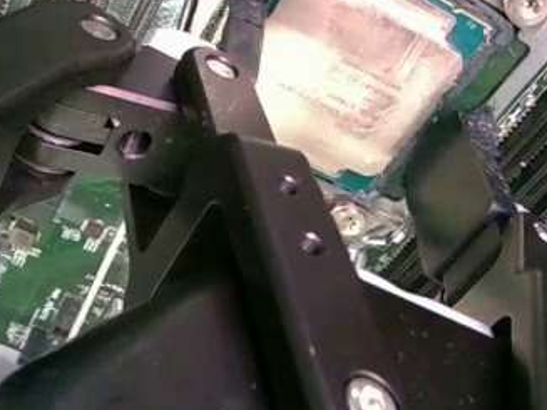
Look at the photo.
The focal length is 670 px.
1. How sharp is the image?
somewhat soft and grainy
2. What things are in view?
black gripper parts, a cpu, a green circuit board, screws
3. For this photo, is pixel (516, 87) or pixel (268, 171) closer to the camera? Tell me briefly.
Pixel (268, 171) is closest.
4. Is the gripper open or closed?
open
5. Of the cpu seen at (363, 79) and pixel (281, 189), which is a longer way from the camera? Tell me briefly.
That would be the cpu seen at (363, 79).
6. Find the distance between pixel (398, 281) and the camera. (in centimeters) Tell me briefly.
It's about 19.2 cm away.
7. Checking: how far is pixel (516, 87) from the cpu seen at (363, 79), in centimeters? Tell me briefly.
It's about 3.7 cm.
